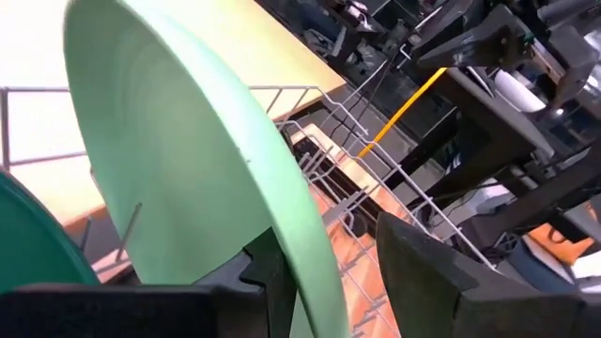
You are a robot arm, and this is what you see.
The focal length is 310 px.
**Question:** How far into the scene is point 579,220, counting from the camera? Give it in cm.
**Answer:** 81.7

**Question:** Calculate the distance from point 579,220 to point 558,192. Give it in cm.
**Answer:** 53.0

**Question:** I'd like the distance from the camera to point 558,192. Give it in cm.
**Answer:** 45.0

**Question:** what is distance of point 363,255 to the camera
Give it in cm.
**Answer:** 52.7

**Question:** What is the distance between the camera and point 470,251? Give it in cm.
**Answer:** 50.3

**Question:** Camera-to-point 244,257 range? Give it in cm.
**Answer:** 6.9

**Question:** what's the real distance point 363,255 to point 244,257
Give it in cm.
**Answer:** 49.0

